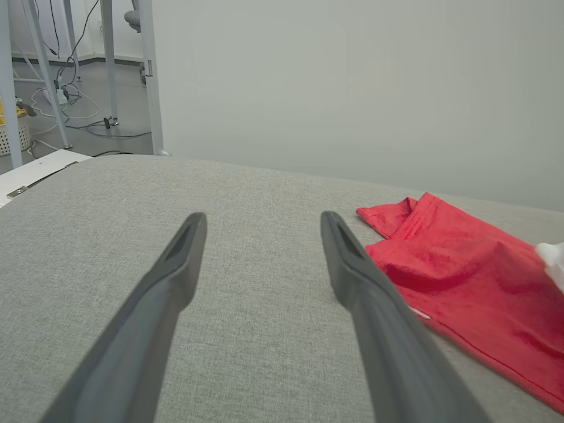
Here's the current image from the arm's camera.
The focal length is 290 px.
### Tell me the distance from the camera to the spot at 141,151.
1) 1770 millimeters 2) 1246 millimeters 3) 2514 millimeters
2

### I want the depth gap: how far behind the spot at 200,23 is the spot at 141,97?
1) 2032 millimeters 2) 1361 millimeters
2

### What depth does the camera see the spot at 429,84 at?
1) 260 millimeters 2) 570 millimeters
2

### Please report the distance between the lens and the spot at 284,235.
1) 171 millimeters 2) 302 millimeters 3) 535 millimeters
2

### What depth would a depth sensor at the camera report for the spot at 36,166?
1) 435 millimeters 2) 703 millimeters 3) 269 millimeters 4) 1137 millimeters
2

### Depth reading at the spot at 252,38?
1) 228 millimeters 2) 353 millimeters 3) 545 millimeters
3

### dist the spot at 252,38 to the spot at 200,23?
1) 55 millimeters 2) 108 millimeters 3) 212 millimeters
2

